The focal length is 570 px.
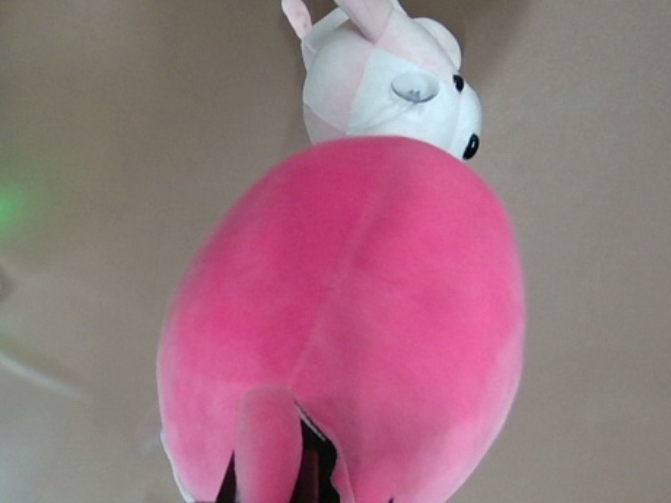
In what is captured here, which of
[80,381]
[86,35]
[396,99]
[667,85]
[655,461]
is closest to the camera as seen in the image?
[396,99]

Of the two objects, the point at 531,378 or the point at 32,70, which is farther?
the point at 531,378

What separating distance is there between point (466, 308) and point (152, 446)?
80.8 cm

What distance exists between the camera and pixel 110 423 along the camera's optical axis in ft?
2.856

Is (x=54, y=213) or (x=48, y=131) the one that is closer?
(x=48, y=131)

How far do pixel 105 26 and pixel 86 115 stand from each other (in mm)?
95

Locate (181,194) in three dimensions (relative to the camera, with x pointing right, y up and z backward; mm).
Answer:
(-161, 59, -590)

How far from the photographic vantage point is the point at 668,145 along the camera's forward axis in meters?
0.458

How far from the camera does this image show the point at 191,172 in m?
0.573

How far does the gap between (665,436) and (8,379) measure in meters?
0.931

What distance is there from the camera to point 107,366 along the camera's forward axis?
31.03 inches

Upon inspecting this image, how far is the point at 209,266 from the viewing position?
24.9 cm

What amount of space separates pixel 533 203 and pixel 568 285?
9.3 cm

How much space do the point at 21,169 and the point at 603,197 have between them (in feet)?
1.962

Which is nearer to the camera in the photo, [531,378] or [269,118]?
[269,118]

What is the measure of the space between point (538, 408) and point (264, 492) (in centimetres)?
57.1

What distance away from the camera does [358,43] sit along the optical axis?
346 mm

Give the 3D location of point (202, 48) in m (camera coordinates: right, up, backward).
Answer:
(-0.118, 0.177, -0.504)

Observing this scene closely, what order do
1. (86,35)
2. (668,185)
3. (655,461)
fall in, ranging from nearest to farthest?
(668,185) → (86,35) → (655,461)

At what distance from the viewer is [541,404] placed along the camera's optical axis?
625 millimetres

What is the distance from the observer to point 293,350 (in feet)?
0.616

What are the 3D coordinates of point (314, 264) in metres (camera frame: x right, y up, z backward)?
(-0.008, -0.005, -0.207)

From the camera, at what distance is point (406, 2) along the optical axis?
451mm
